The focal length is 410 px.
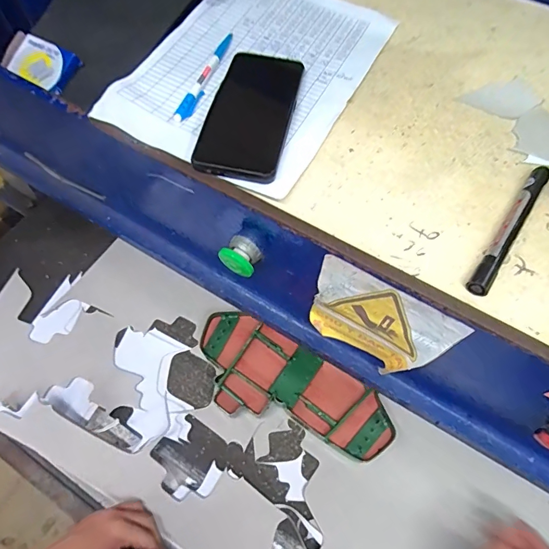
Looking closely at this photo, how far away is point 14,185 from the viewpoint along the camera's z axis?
772 millimetres

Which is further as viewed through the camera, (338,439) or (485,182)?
(338,439)

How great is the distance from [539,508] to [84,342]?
839 millimetres

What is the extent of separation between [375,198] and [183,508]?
0.460 m

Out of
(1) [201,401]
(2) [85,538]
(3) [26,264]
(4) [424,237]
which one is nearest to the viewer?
(4) [424,237]

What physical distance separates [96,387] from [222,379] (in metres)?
0.192

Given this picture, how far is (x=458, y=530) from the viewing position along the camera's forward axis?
514mm

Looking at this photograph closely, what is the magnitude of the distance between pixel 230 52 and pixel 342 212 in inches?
9.32

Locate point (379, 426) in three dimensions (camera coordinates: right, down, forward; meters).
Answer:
(0.142, 0.205, 0.548)

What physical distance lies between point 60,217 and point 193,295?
0.302 m

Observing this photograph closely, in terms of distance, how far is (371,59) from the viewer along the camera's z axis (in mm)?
446

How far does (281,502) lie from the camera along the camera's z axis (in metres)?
0.533

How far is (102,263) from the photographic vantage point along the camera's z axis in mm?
683

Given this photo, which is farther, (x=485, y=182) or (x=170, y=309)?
(x=170, y=309)

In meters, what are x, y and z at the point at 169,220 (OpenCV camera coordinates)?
(-0.130, -0.067, 0.504)

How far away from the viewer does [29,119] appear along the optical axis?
1.572 feet

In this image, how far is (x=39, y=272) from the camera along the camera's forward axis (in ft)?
2.243

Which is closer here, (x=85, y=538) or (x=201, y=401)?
(x=85, y=538)

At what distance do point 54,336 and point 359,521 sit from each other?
1.685ft

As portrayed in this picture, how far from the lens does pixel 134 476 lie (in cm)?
53.3

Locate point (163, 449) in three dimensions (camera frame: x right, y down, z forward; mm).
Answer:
(-153, 241, 560)

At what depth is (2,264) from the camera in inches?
27.24

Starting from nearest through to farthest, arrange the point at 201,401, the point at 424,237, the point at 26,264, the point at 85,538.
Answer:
the point at 424,237, the point at 85,538, the point at 201,401, the point at 26,264
